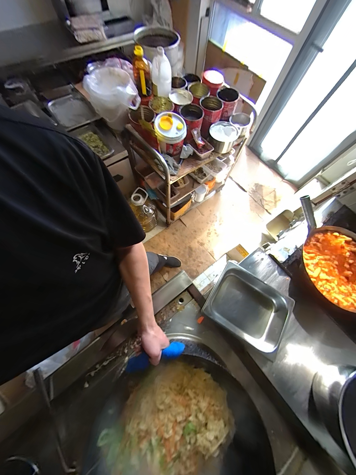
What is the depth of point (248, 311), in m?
0.64
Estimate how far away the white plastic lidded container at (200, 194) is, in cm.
174.4
